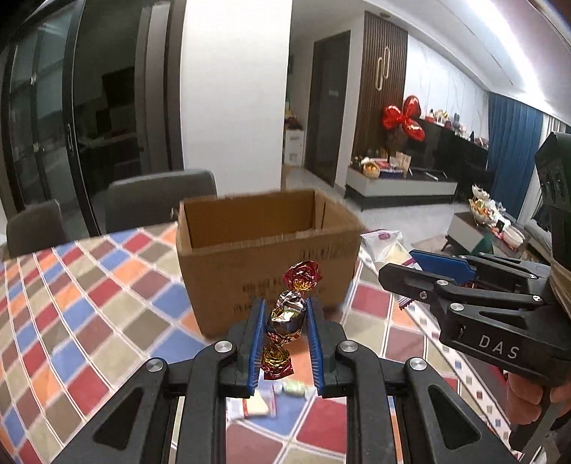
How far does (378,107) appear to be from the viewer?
6.955ft

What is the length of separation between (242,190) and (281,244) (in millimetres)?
1206

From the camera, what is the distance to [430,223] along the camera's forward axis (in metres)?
2.267

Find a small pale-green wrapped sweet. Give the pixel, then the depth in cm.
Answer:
(294, 387), 23.1 cm

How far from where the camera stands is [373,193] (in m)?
2.260

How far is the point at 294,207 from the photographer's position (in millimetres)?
399

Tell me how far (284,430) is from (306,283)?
0.207 meters

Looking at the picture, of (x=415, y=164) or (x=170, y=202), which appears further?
(x=415, y=164)

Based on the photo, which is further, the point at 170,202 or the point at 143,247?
the point at 170,202

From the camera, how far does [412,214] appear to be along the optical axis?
94.62 inches

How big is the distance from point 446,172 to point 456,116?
96.6cm

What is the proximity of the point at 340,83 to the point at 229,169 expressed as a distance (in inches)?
82.13

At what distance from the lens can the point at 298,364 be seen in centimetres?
26.9

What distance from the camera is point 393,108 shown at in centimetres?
206.5

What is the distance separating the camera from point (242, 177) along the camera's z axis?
1.347 m

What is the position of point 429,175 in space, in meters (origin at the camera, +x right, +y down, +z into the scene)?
(1.944, -0.793, 2.612)

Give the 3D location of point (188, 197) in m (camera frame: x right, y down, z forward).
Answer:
(-0.280, -0.101, 0.615)
